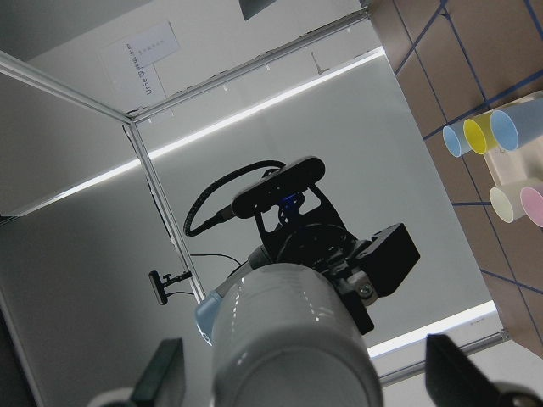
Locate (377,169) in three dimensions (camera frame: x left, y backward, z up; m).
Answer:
(-0.634, -2.390, 0.208)

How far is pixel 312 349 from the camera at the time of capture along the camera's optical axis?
139 millimetres

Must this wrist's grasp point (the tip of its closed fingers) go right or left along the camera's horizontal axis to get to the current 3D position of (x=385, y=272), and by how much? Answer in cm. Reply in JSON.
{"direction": "right", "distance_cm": 5.8}

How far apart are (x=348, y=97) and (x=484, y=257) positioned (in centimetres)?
143.6

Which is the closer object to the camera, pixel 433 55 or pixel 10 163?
pixel 433 55

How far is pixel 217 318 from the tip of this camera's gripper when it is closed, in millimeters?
49

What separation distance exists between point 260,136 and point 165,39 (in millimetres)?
927

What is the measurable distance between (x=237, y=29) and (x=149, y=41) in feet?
1.948

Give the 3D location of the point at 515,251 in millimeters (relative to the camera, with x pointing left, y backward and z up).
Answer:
(-626, -1017, -124)

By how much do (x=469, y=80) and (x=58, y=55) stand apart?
2692 millimetres

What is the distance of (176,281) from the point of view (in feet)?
4.571

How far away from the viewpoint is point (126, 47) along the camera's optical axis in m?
2.618

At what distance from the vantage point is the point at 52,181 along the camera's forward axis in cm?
261.8

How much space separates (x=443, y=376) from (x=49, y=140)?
296.2cm

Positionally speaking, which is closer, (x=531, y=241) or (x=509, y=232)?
(x=531, y=241)

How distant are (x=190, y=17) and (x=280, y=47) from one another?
58.98 inches

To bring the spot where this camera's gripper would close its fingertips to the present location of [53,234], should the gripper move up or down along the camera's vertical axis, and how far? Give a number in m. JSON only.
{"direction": "down", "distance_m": 0.147}

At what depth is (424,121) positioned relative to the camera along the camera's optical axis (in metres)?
1.252

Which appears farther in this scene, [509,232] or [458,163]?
[458,163]

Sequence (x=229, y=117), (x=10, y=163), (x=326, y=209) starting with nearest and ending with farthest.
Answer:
(x=326, y=209), (x=229, y=117), (x=10, y=163)

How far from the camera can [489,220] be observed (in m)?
1.084

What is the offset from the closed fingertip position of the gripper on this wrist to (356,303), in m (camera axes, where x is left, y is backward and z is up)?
(-0.030, -0.035, 0.008)

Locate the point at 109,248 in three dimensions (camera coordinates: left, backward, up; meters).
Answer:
(1.066, -2.574, -0.290)

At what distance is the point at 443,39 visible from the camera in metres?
0.917

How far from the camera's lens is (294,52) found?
141.3cm

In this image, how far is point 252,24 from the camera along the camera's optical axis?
2538 millimetres

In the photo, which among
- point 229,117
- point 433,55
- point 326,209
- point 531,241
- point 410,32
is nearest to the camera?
point 326,209
